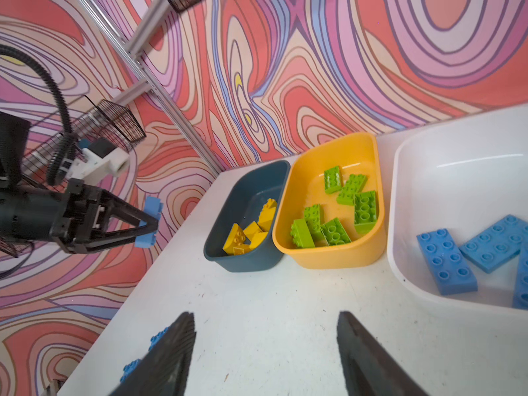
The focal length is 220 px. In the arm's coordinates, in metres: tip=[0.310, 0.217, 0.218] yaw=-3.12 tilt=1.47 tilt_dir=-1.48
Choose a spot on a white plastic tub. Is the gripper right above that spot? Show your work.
White plastic tub: pixel (472, 137)
Going straight down, the gripper lands: below the image
Offset right in the image: about 0.241 m
Offset up in the image: about 0.241 m
Image right, in the arm's axes = (cos(yaw), sin(yaw)) = (cos(-3.12), sin(-3.12)) = (-1.000, -0.022)
Image up, in the arm's axes = (-sin(yaw), cos(yaw)) = (0.022, -1.000)
Move = offset right * image right + offset up * image up = 0.241 * (-1.000, -0.022) + 0.241 * (0.022, -1.000) = (-0.236, -0.246) m
Target = tip + move = (0.310, 0.217) + (-0.236, -0.246) = (0.074, -0.029) m
Length of the move = sqrt((-0.236)^2 + (-0.246)^2) = 0.341 m
Lined up (within 0.02 m)? 0.341 >= 0.02, so no
